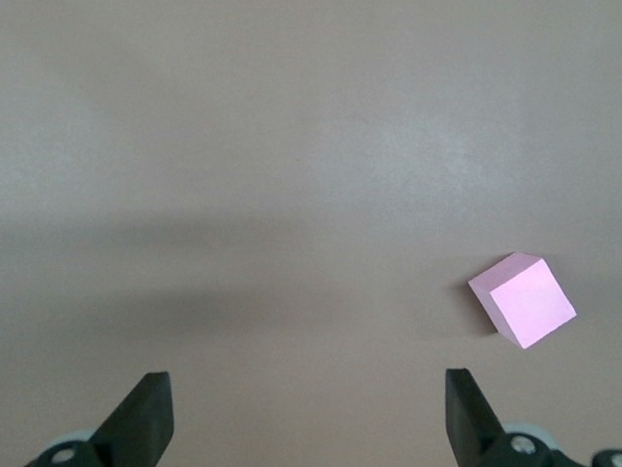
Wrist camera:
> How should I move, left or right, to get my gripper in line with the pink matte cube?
Right for the pink matte cube.
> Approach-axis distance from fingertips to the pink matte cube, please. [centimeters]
Roughly 25.0 cm ahead of the tips.
